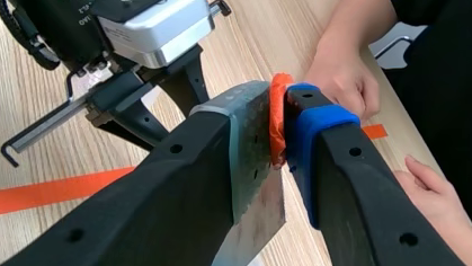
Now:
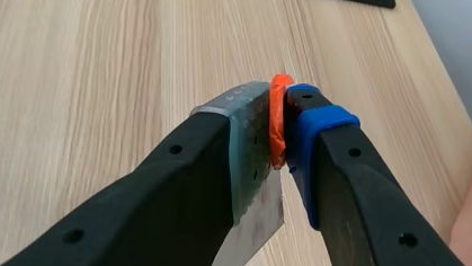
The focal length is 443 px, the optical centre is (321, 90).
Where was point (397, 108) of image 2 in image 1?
out of view
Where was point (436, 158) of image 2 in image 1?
[304, 6]
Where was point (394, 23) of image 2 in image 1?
out of view
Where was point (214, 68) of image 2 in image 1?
out of view
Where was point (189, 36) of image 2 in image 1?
out of view
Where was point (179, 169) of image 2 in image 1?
on the gripper
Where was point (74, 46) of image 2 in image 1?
out of view
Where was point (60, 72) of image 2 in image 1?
out of view
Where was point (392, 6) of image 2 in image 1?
out of view
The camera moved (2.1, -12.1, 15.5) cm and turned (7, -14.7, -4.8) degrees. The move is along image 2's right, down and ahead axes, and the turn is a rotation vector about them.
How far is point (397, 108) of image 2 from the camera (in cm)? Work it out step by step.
Same point in image 1: out of view, so can't triangulate
Estimated depth ≈ 55.0 cm
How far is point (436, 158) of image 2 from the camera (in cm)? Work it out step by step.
Same point in image 1: (304, 6)
Lens distortion: small
With the camera's turn undone = (304, 6) rotated by (-7, 14.7, 4.8) degrees = (424, 64)
Disparity in y = 64 - 158 = -94 px
Pixels from centre = 64 - 90 = -26 px
Depth = (focal length · move down - pixels from centre · move ahead) / disparity = (443 · (-12.1) - (-26) · 15.5) / (-94) = (-5360.3 - (-403)) / (-94) = -4957.3 / (-94) = 52.7 cm
